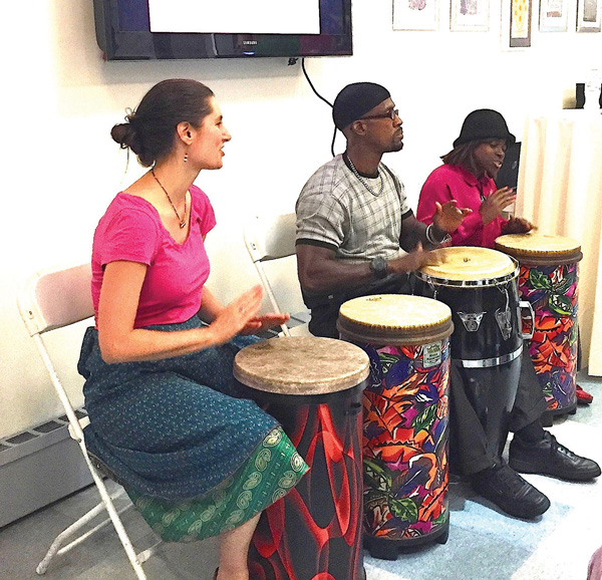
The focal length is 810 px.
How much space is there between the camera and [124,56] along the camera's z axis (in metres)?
2.48

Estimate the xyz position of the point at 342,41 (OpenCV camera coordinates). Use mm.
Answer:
(164, -979, 3191)

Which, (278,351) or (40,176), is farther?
(40,176)

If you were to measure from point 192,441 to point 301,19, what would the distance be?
1.81 meters

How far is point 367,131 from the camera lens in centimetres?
261

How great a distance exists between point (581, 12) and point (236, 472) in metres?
4.41

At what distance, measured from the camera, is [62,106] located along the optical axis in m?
2.48

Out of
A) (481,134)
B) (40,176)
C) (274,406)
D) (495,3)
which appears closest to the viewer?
(274,406)

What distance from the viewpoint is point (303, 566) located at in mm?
1954

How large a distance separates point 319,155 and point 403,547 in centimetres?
173

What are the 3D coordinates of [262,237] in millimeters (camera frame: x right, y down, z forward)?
(-130, -177, 2715)

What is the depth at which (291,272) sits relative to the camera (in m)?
3.40

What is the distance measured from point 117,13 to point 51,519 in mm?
1572

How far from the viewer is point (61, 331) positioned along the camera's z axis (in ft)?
8.58

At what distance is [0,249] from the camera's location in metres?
2.41

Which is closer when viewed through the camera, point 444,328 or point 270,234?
point 444,328

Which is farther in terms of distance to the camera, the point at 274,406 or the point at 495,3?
the point at 495,3

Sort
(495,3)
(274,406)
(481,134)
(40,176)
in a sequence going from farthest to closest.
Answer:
(495,3) > (481,134) > (40,176) > (274,406)

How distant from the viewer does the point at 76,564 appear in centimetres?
230

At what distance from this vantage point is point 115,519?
82.5 inches

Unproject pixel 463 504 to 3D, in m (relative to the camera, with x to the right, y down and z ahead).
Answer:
(0.51, 0.68, 2.56)

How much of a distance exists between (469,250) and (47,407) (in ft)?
4.85

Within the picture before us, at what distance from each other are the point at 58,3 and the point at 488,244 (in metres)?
1.73
